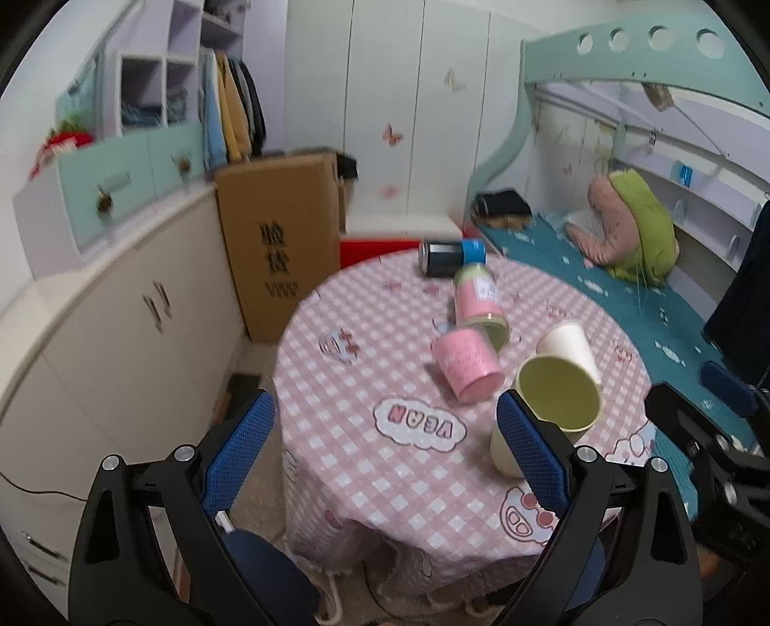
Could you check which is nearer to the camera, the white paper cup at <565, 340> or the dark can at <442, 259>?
the white paper cup
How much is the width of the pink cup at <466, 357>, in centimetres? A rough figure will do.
6 centimetres
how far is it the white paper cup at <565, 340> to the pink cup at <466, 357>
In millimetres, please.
132 millimetres
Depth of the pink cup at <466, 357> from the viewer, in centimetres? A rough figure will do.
29 centimetres
